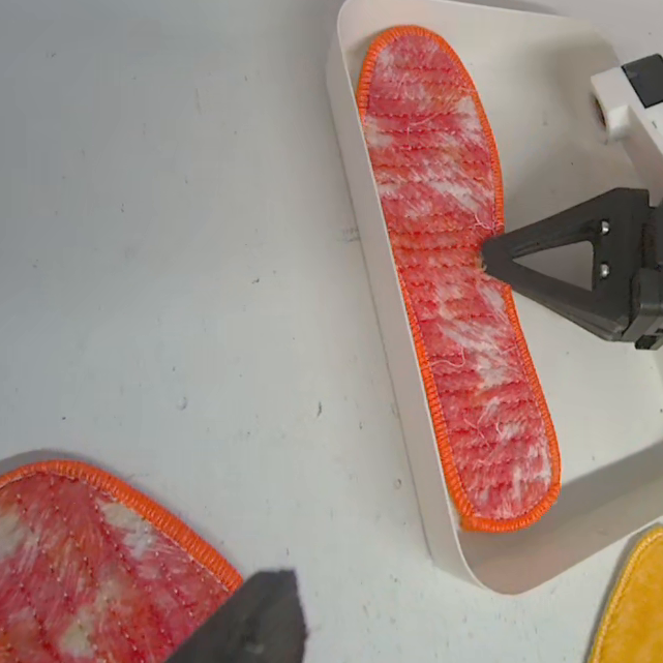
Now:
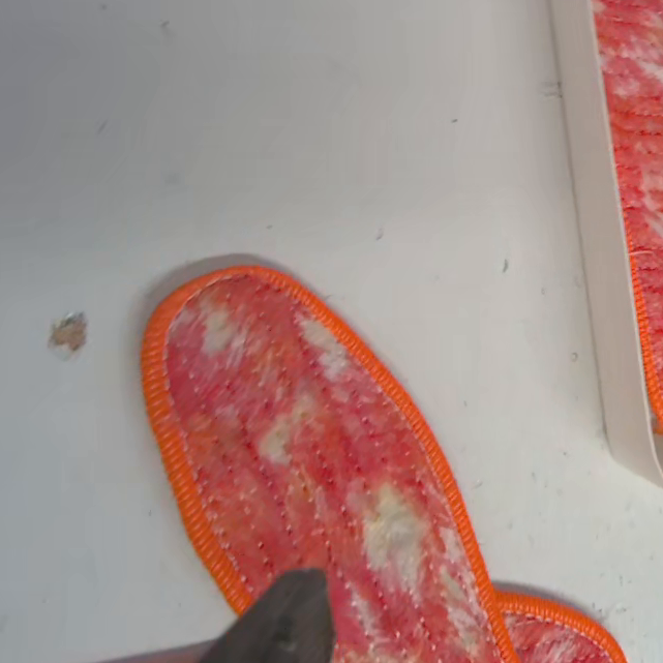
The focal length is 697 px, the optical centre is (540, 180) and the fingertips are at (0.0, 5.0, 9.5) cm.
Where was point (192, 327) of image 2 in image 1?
out of view
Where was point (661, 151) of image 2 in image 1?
[456, 262]
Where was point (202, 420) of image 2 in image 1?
out of view
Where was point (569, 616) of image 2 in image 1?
out of view
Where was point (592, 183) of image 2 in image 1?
[388, 309]
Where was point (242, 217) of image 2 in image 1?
[28, 412]
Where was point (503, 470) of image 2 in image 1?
[332, 610]
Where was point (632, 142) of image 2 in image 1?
[423, 259]
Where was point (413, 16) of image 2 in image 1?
[204, 183]
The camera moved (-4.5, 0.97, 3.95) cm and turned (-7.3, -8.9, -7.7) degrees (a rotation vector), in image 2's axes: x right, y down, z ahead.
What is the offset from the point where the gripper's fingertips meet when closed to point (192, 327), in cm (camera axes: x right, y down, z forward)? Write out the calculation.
Same point in image 1: out of view, so can't triangulate
Depth by eye ≈ 23.1 cm
Right of the camera ≈ -11.6 cm
Down from the camera ≈ 4.6 cm
Offset = (right, down, depth) − fingertips = (-11.6, 4.6, 23.1) − (0.0, 5.0, 9.5) = (-11.6, -0.4, 13.6) cm
Between the fingers? no
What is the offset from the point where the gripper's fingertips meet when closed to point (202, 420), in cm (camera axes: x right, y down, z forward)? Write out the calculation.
Same point in image 1: out of view, so can't triangulate
Depth by eye ≈ 22.6 cm
Right of the camera ≈ -11.1 cm
Down from the camera ≈ 7.3 cm
Offset = (right, down, depth) − fingertips = (-11.1, 7.3, 22.6) − (0.0, 5.0, 9.5) = (-11.1, 2.3, 13.1) cm
Between the fingers? no
